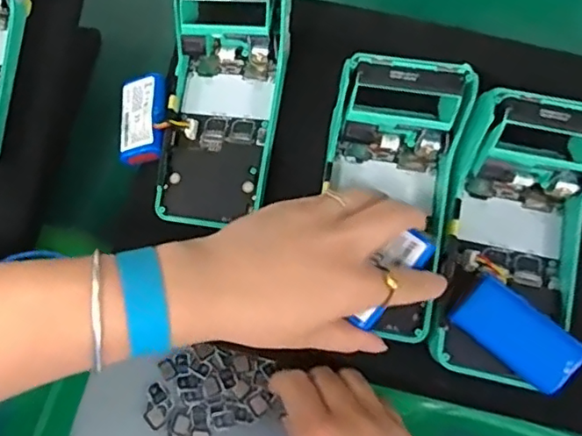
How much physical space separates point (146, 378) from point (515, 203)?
10.78 inches

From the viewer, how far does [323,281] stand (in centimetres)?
30.6

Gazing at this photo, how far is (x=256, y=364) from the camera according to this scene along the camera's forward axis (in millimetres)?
411

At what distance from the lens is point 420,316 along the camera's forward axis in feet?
1.243

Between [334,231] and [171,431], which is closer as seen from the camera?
[334,231]

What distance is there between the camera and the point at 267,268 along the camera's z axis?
300 mm

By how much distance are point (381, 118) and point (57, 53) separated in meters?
0.245

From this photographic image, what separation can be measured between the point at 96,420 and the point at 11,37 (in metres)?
0.283

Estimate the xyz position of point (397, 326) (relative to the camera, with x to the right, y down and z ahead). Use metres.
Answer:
(0.062, 0.067, 0.373)

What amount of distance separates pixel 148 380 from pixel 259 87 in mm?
224

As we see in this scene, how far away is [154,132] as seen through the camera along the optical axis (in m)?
0.391

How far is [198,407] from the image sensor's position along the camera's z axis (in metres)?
0.392

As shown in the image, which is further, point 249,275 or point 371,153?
point 371,153

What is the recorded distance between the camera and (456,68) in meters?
0.356

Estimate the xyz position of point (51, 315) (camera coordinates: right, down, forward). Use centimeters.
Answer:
(-11.4, 4.7, 25.3)

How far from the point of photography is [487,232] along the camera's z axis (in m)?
0.396

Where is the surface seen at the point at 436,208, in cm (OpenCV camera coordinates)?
(8.9, -0.7, 38.9)

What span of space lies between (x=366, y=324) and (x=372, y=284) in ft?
0.164

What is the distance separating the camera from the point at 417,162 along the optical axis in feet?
1.333

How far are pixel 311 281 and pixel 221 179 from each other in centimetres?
12.0

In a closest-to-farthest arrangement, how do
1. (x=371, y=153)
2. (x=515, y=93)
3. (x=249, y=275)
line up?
(x=249, y=275)
(x=515, y=93)
(x=371, y=153)

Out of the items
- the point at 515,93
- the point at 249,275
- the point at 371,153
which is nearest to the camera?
the point at 249,275

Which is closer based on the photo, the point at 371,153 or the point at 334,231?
the point at 334,231
